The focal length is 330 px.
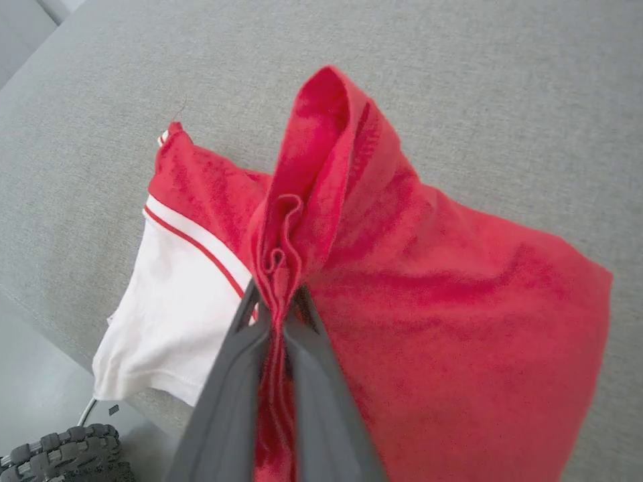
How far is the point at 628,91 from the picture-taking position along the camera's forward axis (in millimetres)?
213

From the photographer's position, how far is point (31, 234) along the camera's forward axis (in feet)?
0.941

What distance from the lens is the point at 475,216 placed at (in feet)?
0.630

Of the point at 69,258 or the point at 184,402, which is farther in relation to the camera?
the point at 69,258

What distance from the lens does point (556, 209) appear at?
18.7 centimetres

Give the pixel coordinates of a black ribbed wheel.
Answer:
(51, 454)

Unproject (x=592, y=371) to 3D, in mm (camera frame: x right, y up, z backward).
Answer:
(125, -61, -159)

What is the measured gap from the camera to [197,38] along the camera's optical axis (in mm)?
357

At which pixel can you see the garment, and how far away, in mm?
[420,282], 176 mm

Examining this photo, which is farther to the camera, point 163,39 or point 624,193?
point 163,39

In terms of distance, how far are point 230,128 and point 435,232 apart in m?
0.179

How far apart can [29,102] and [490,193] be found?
53.4 cm

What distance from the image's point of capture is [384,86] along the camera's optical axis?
253mm

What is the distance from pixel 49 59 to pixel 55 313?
16.57 inches

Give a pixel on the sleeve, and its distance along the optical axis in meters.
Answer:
(172, 301), 0.202 meters

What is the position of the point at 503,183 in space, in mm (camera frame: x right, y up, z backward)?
(100, 32, -198)

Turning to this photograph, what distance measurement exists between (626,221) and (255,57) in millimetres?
295

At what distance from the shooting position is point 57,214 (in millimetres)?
285

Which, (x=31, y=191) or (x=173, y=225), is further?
(x=31, y=191)

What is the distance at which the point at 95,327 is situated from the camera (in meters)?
0.233
